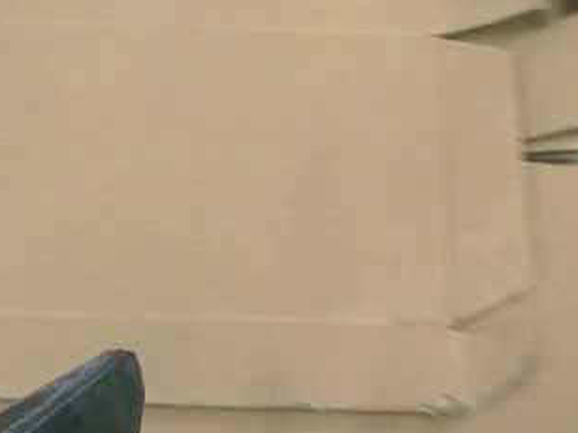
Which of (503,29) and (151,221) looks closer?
(151,221)

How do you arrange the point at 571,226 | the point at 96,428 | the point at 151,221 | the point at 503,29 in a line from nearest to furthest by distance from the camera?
the point at 96,428
the point at 571,226
the point at 151,221
the point at 503,29

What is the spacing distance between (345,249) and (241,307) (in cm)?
4.0

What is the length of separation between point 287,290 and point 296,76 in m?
0.094

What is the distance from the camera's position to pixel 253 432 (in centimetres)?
24.9

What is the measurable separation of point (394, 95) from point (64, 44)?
133 mm

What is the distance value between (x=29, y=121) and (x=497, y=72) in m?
0.178

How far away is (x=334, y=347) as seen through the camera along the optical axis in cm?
25.7

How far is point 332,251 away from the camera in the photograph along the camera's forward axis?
0.906 feet

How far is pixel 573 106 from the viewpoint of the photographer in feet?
0.963

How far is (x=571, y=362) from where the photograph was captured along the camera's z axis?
243mm

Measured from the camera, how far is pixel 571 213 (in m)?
0.272

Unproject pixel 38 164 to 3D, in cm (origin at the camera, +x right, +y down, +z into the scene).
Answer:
(-8.9, -1.8, 30.7)

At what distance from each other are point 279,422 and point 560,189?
12.6 centimetres

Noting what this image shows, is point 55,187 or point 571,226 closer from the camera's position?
point 571,226

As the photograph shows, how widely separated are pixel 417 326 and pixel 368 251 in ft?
0.107

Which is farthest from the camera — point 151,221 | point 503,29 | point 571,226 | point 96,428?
point 503,29

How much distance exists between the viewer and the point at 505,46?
1.051 ft

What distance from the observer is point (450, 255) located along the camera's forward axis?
0.270 m

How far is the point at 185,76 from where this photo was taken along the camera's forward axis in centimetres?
32.7

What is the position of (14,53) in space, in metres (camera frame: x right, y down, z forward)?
(-0.106, -0.063, 0.338)

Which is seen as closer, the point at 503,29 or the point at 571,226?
the point at 571,226

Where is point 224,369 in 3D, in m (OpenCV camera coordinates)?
(-0.019, 0.048, 0.257)
